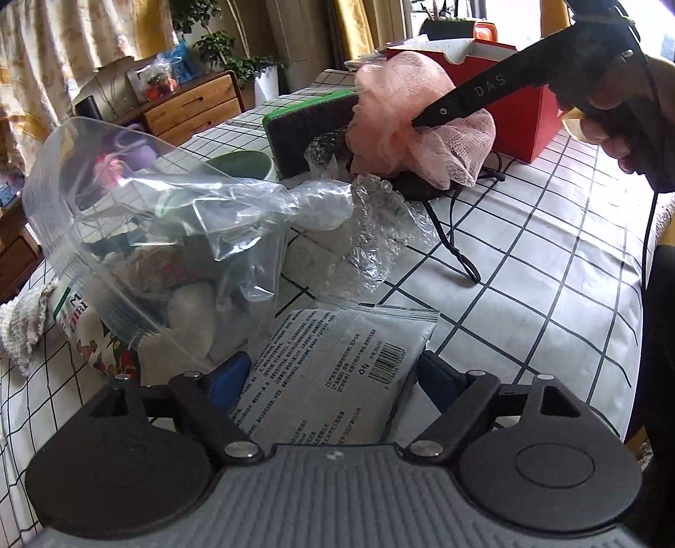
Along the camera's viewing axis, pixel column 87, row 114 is 109.5 cm out.
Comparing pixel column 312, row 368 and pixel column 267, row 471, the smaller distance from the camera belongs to pixel column 267, row 471.
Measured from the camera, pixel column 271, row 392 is 13.1 cm away.
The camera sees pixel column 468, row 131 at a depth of 20.6 cm.
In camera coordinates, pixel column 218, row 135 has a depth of 48.3 cm.
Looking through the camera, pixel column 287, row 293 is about 21.4 cm away.
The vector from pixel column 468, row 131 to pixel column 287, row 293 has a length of 18.1 cm.
